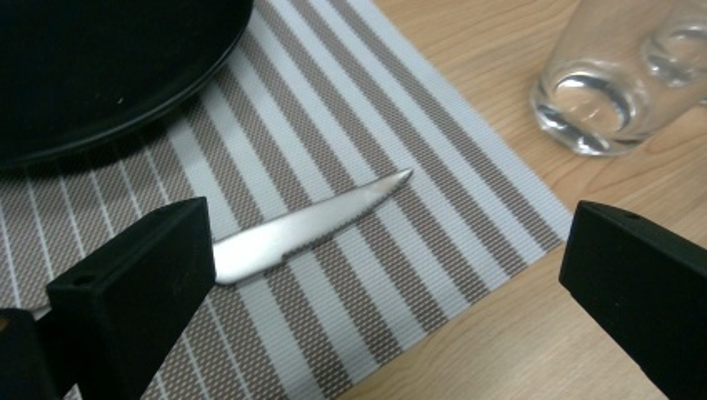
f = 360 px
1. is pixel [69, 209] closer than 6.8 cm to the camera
no
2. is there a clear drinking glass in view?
Yes, there's a clear glass at the top right.
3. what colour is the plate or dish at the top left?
Black
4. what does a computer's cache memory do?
It keeps frequently used data close to the processor so it can be fetched faster.
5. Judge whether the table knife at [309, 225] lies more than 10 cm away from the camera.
yes
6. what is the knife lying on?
The knife is lying on the striped placemat.
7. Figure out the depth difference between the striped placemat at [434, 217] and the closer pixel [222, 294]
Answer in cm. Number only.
2.2
